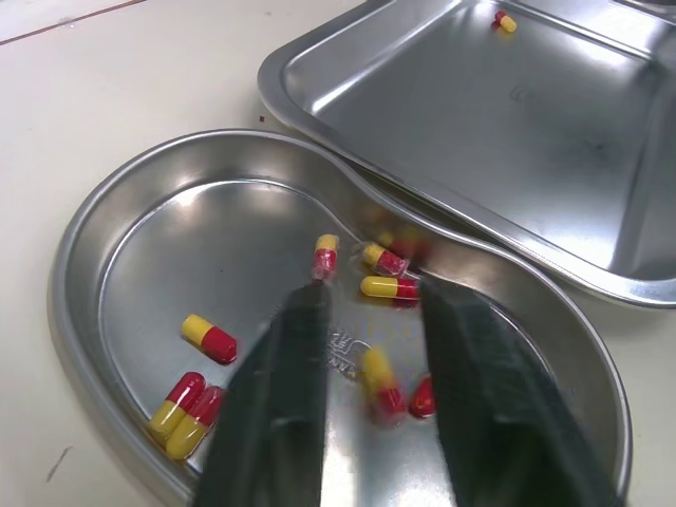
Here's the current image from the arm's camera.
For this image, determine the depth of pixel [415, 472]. 0.115 metres.
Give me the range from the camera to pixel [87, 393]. 0.098 metres.
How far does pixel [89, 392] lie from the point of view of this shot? 0.097 metres.
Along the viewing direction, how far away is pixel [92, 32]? 0.221 metres.
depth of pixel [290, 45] 0.200 metres.
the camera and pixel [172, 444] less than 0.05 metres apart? No.
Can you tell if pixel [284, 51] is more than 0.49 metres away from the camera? No.
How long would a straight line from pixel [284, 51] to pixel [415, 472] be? 0.183 metres.
